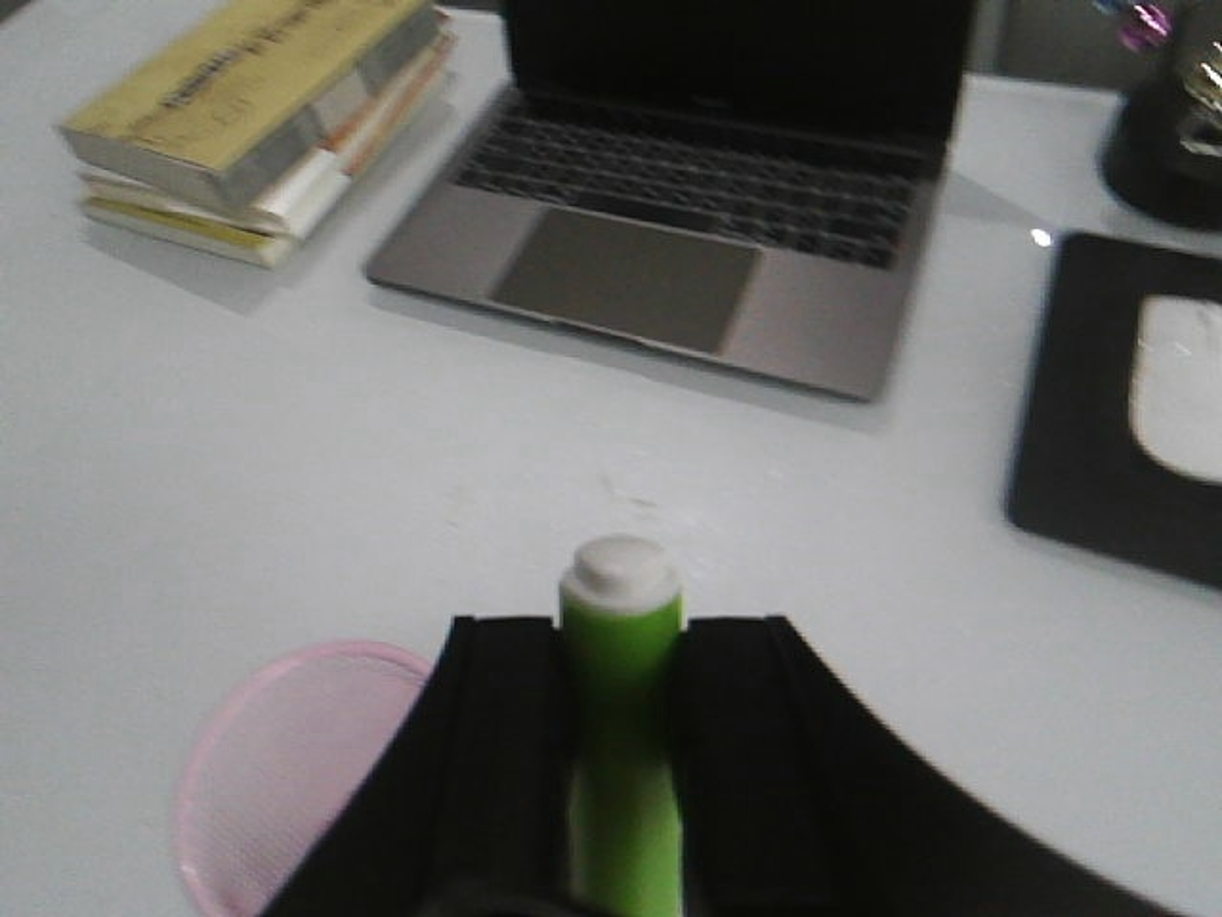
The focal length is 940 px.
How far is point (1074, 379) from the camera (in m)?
0.47
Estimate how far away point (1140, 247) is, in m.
0.52
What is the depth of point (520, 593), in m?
0.42
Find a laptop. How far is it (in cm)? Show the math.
Position in the image: (701, 180)
Edges: (496, 99), (932, 204)
Apparent size = sqrt((932 - 496)**2 + (204 - 99)**2) = 448 px
Physical size ~ 30.0 cm
Depth = focal length * physical size / apparent size = 940 * 30.0 / 448 = 62.9 cm
